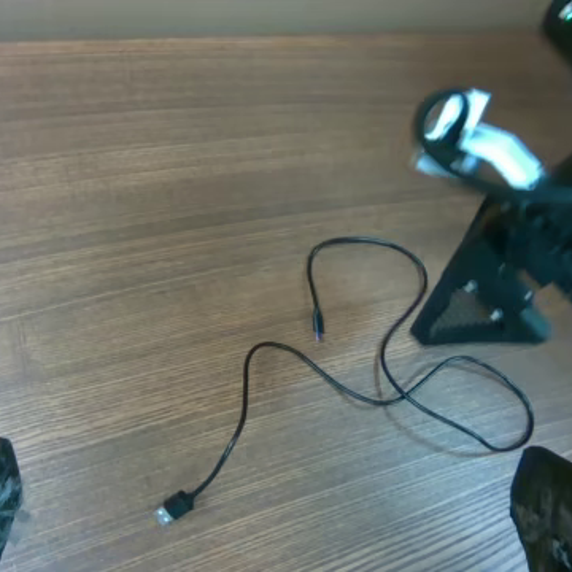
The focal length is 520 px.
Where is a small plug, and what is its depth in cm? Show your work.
Position in the image: (178, 506)
Edges: (157, 518), (191, 497)
Span in the image = √((191 − 157)² + (518 − 497)²) = 40 px
Physical span ≈ 2.6 cm
Depth = focal length × physical span / span in the image = 520 × 2.6 / 40 = 33.8 cm
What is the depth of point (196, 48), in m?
0.546
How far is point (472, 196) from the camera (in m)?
0.556
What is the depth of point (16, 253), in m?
0.403
